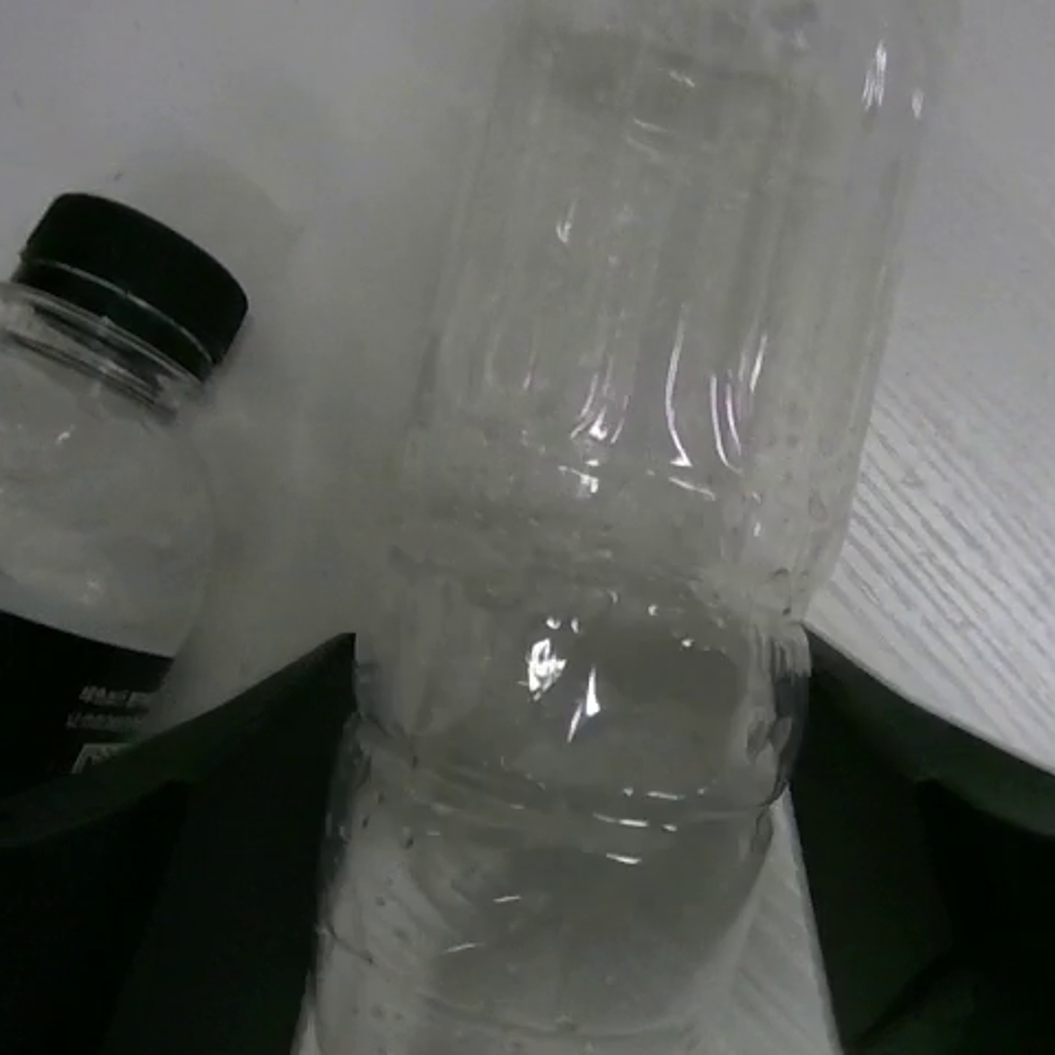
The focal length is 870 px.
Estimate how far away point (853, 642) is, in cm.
15.8
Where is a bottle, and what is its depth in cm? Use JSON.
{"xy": [620, 504], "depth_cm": 15.4}
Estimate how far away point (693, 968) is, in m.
0.15
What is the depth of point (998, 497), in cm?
15.8
